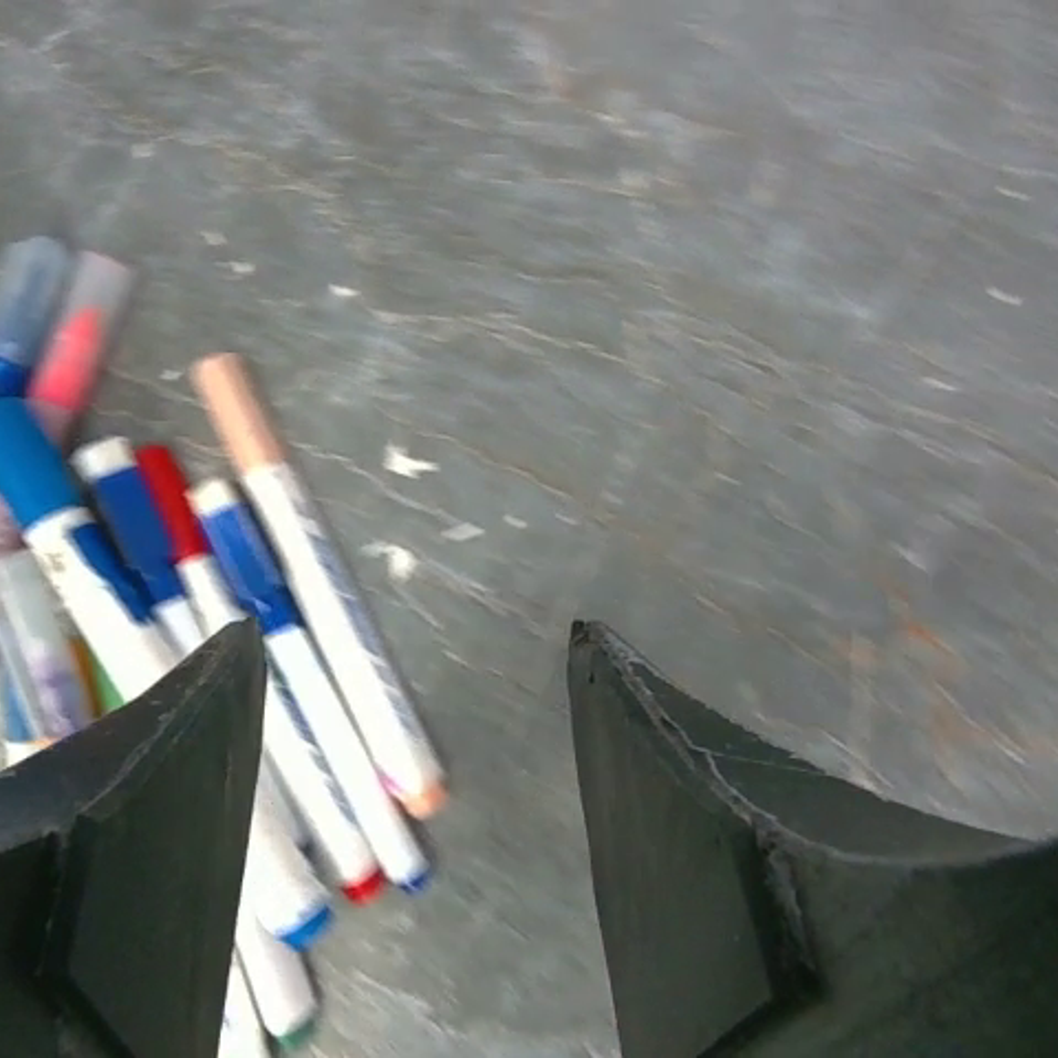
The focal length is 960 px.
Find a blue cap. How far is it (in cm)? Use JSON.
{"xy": [234, 534], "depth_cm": 23.0}
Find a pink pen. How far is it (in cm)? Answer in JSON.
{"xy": [65, 375], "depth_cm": 23.4}
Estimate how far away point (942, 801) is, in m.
0.234
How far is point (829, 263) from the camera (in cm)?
23.7
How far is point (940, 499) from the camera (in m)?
0.235
